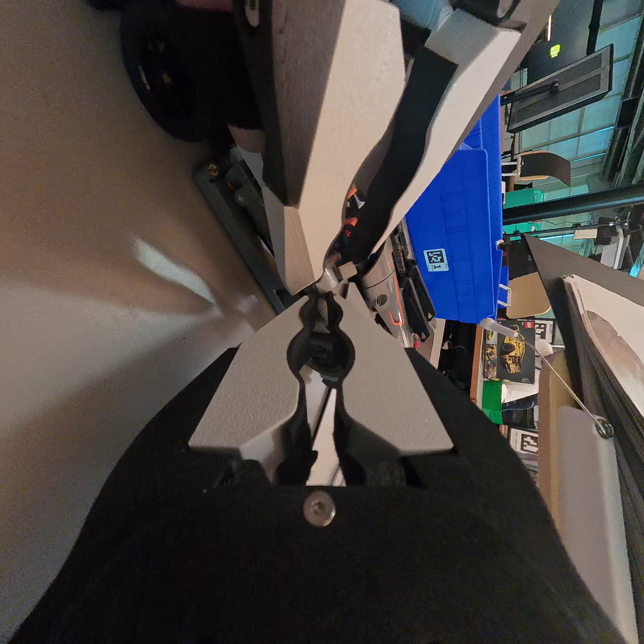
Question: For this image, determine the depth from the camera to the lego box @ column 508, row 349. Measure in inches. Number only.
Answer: 66.4

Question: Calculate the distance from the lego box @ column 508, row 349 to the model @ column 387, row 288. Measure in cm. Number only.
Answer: 189.9

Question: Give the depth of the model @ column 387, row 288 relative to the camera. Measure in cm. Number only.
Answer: 17.0

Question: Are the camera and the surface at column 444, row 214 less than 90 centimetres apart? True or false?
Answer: True

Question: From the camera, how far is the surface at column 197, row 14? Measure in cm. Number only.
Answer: 6.1

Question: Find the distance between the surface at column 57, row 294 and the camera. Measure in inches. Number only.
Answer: 3.9

